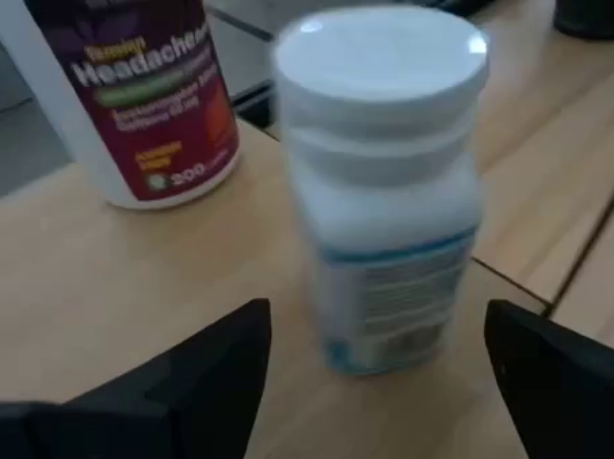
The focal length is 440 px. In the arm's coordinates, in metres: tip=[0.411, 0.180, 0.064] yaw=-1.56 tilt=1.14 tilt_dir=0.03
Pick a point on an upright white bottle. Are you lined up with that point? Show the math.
Upright white bottle: at (382, 190)
Going straight down, the gripper lands at: (387, 324)
Offset right in the image ≈ -0.002 m
Offset up in the image ≈ 0.000 m
Image right, in the arm's axes = (cos(yaw), sin(yaw)) = (cos(-1.56), sin(-1.56)) = (0.011, -1.000)
Image up, in the arm's axes = (-sin(yaw), cos(yaw)) = (1.000, 0.011)
Move = offset right · image right + offset up · image up = -0.002 · (0.011, -1.000) + 0.000 · (1.000, 0.011) = (0.000, 0.002) m
Target = tip + move = (0.411, 0.180) + (0.000, 0.002) = (0.411, 0.182) m
Distance to move = √(0.000² + 0.002²) = 0.002 m
Lined up (within 0.02 m)? 0.002 < 0.02, so yes
